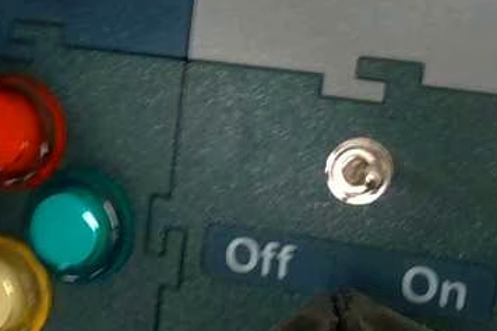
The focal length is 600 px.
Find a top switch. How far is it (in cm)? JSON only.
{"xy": [360, 171], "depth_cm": 15.3}
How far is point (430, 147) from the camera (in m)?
0.150
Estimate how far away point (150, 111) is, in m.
0.162
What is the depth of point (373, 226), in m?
0.154
